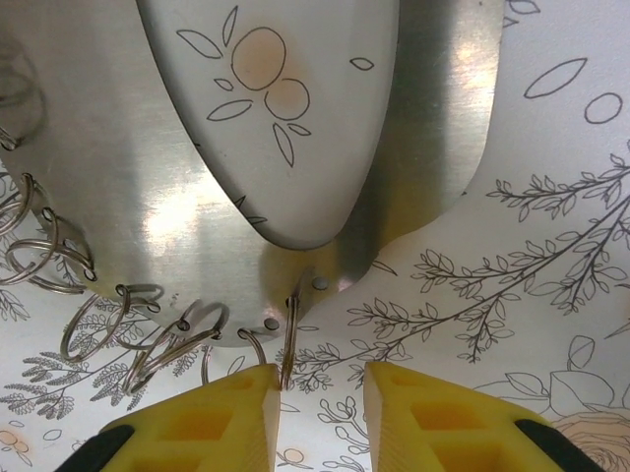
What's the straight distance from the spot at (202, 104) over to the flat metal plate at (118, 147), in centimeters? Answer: 2.5
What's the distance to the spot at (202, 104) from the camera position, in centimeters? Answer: 8.6
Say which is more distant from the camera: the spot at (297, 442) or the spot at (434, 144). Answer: spot at (297, 442)
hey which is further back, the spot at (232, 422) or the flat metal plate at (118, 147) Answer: flat metal plate at (118, 147)
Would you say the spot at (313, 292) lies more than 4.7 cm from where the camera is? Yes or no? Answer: yes
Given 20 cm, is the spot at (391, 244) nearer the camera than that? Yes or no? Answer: yes
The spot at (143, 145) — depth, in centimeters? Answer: 9.2
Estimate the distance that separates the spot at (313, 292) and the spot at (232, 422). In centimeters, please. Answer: 4.0
